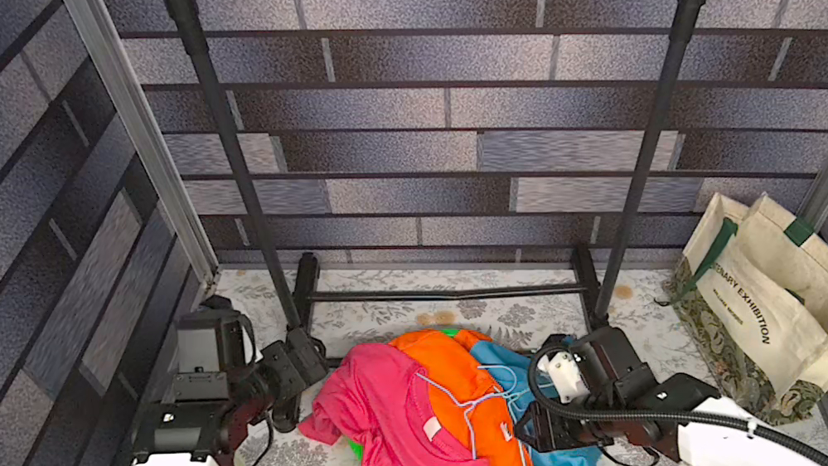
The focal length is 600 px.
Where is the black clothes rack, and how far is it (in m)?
(590, 294), 1.151 m
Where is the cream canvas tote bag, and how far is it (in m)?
(766, 308), 0.926 m
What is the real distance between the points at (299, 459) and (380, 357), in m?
0.209
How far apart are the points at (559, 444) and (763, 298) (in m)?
0.430
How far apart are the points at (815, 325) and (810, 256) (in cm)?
21.2
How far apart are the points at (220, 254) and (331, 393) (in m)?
0.520
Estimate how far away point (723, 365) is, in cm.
106.4
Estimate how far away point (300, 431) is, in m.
0.993
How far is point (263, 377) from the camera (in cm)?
66.7
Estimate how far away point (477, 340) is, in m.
0.998
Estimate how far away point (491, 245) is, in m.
1.240
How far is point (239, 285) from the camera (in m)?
1.213
